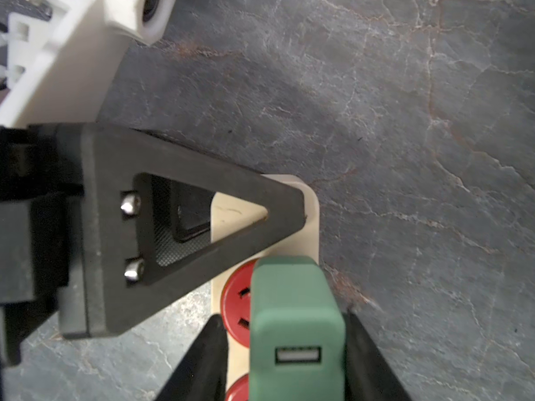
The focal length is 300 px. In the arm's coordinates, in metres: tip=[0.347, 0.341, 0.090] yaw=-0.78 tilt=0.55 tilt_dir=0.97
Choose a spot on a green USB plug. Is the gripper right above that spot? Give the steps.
Green USB plug: at (293, 321)
Going straight down, the gripper lands at: (280, 335)
Offset right in the image ≈ 0.004 m
Offset up in the image ≈ 0.010 m
Image right, in the arm's axes = (cos(yaw), sin(yaw)) = (cos(-0.78), sin(-0.78)) = (0.711, -0.703)
Image up, in the arm's axes = (-sin(yaw), cos(yaw)) = (0.703, 0.711)
Move = offset right × image right + offset up × image up = 0.004 × (0.711, -0.703) + 0.010 × (0.703, 0.711) = (0.010, 0.004) m
Target = tip + move = (0.347, 0.341) + (0.010, 0.004) = (0.357, 0.345) m
Length of the move = √(0.010² + 0.004²) = 0.011 m
Lined up (within 0.02 m)? 0.011 < 0.02, so yes
